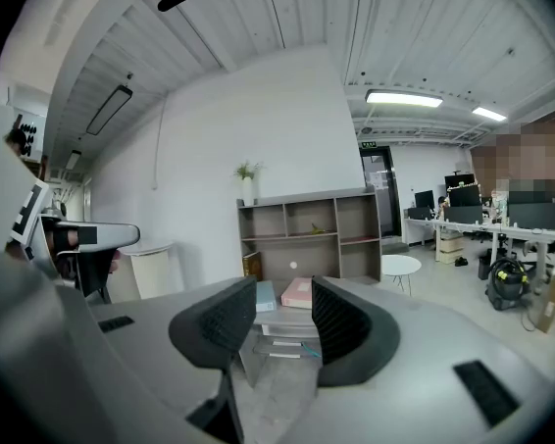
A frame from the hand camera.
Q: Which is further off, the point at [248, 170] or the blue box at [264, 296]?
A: the point at [248, 170]
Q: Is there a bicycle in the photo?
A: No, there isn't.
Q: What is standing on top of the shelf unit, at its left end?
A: A white vase with a green plant
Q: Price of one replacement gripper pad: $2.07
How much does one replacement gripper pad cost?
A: $2.07
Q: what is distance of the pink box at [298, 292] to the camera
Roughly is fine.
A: 755 mm
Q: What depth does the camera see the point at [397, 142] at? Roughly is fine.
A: 2751 mm
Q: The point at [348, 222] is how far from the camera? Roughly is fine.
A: 926 mm
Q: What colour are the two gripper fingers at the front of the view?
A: The gripper fingers are black.
